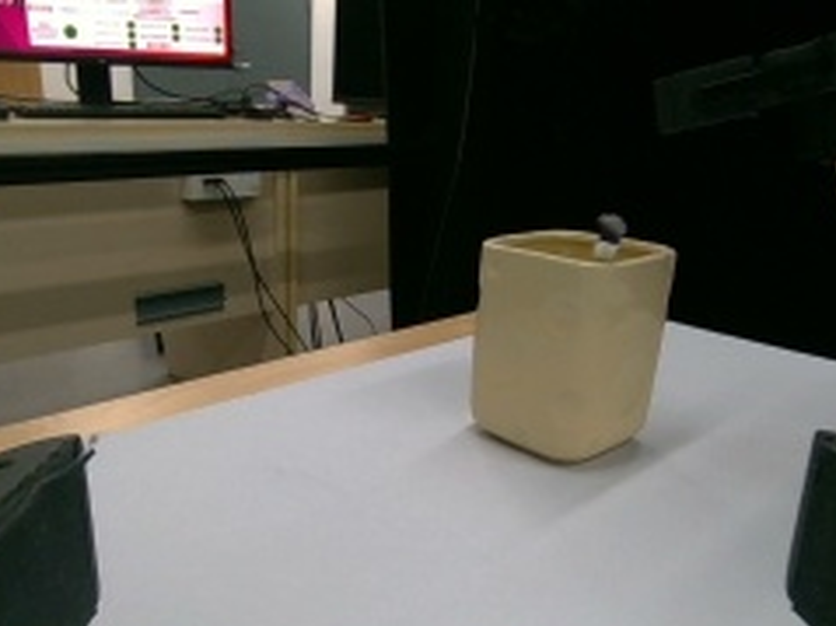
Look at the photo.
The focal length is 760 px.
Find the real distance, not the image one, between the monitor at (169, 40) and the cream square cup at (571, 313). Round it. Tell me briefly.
The distance is about 163 cm.
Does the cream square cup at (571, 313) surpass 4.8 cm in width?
yes
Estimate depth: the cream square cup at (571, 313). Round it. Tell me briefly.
Roughly 37 cm from the viewpoint.
